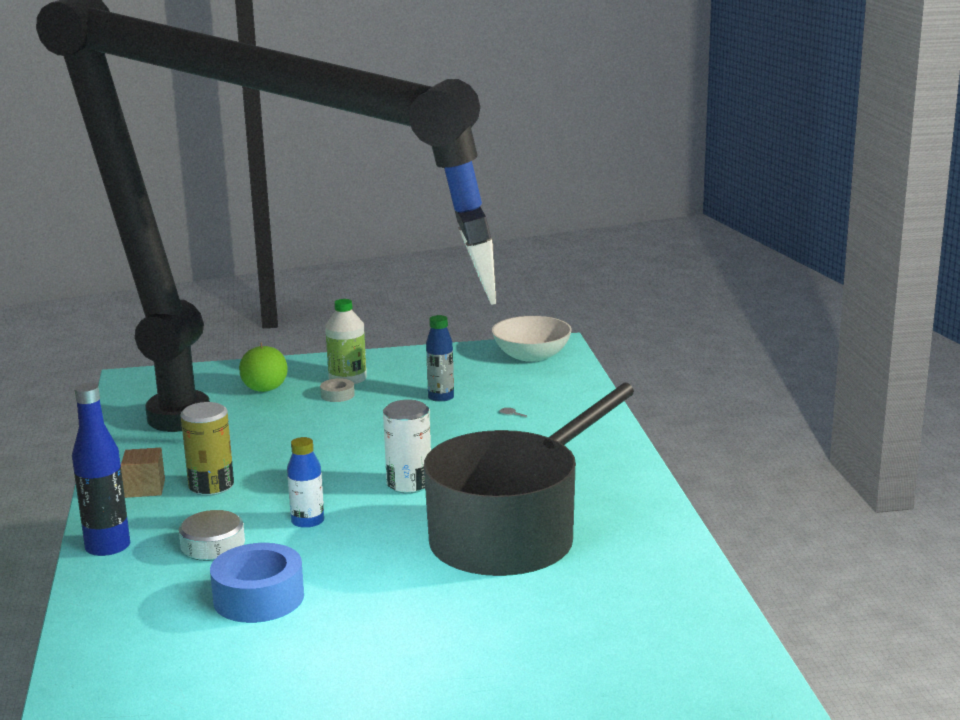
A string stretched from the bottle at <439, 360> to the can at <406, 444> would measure 0.33 m.
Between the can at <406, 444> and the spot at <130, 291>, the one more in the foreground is the can at <406, 444>.
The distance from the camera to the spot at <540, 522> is 1.80 m.
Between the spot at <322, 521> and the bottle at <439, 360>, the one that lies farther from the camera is the bottle at <439, 360>.
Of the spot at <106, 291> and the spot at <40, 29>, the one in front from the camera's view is the spot at <40, 29>.
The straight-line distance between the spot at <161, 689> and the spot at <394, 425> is 0.54 m.
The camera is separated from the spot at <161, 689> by 1.60 m.
